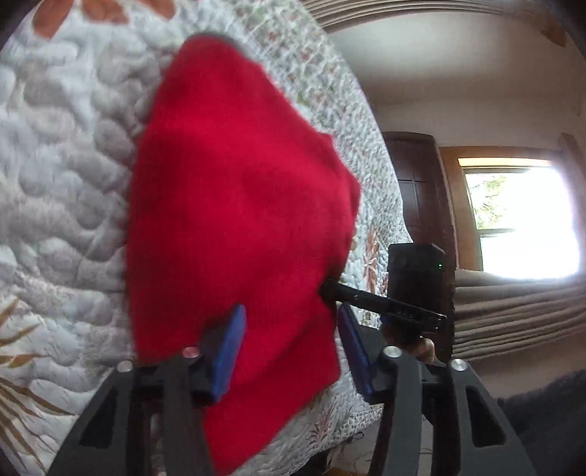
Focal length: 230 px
Between the spot at (138, 397) and the spot at (450, 86), which is at greater depth?
A) the spot at (138, 397)
B) the spot at (450, 86)
=> B
Give me the range from the camera to the spot at (367, 370).
A) 110 mm
B) 73 mm
=> B
Could you figure out which of the spot at (416, 248) and the spot at (200, 70) is farther away?
A) the spot at (416, 248)
B) the spot at (200, 70)
=> A
At what distance from the camera does the spot at (327, 49) appear?
A) 1393 mm
B) 469 mm
C) 272 mm
D) 809 mm
=> C
Find the depth of the spot at (231, 178).
A) 295 mm
B) 457 mm
C) 123 mm
D) 190 mm
=> C
Based on this photo, what's the distance between the spot at (138, 397) and the spot at (200, 70)?
A) 164 mm
B) 251 mm
=> A
